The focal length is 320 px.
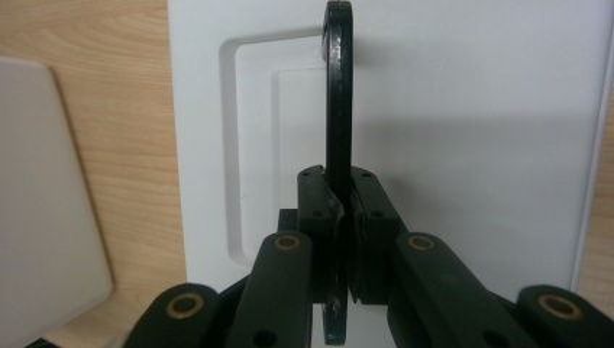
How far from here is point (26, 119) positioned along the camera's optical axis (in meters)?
0.245

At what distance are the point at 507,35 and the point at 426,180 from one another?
0.228 feet

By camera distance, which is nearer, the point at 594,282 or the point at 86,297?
the point at 594,282

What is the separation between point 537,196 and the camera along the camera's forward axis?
0.138 meters

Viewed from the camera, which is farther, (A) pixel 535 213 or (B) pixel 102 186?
(B) pixel 102 186

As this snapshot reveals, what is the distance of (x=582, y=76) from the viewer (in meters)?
0.126

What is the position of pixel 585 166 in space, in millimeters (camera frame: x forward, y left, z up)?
(130, -117, 3)

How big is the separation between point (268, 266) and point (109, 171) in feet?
0.846

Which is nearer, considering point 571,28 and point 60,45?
point 571,28

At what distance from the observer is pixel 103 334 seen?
0.317 meters

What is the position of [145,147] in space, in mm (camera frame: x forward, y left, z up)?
(244, 125, 21)

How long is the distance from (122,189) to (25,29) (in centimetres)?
17.0

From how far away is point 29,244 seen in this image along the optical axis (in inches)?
9.18

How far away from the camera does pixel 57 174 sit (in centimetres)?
25.7

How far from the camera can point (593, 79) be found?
126 millimetres

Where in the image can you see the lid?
[469, 109]

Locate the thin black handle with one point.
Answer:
(336, 93)

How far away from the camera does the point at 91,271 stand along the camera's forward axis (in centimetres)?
27.1

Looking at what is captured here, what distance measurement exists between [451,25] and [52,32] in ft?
1.018
